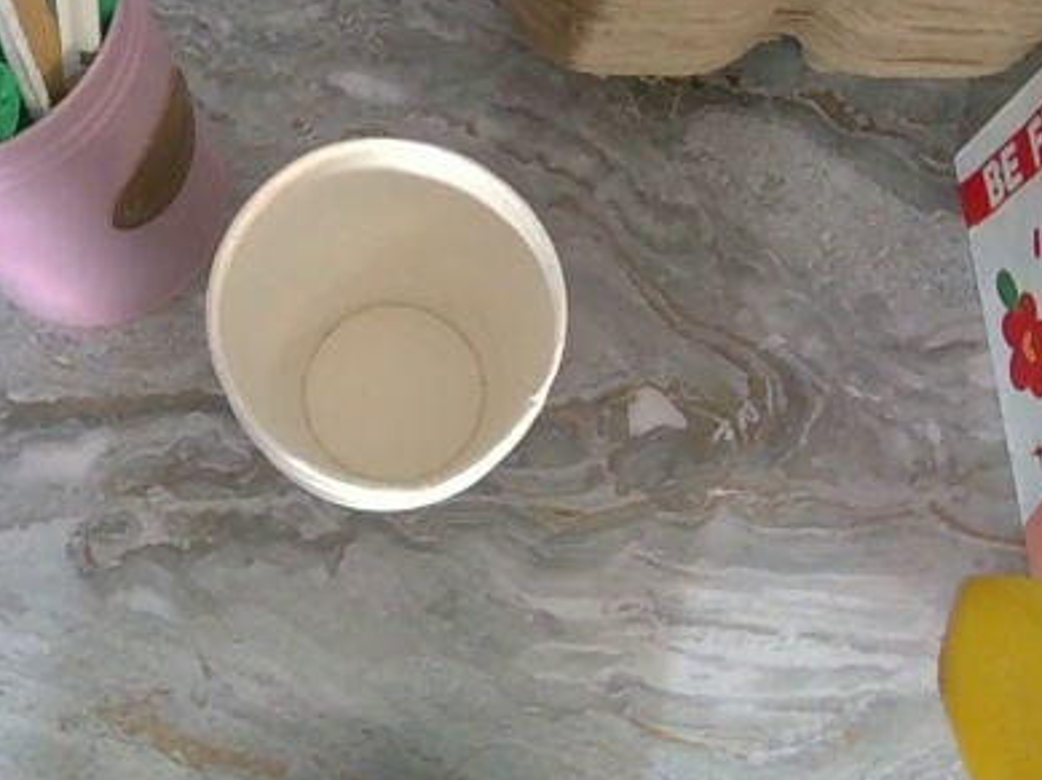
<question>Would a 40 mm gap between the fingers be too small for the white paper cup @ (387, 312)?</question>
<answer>Yes</answer>
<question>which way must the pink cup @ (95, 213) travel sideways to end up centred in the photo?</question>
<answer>Right</answer>
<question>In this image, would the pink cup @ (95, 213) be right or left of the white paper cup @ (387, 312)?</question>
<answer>Left</answer>
